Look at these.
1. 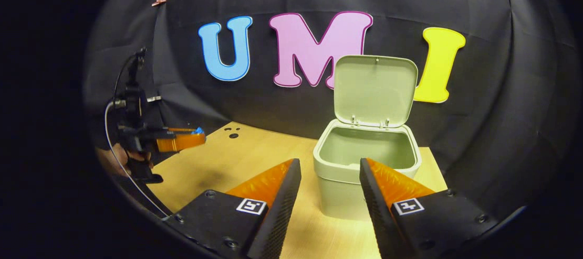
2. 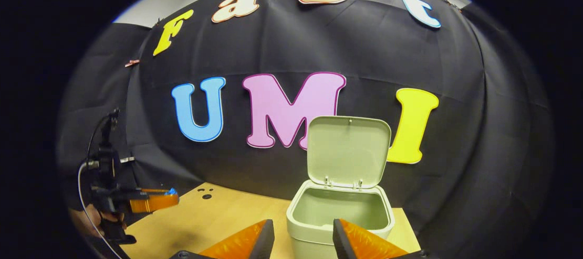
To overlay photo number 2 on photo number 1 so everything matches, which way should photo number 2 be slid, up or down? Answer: Up
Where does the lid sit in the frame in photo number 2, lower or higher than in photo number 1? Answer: Lower
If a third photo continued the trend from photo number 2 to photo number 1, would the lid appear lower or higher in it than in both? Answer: Higher
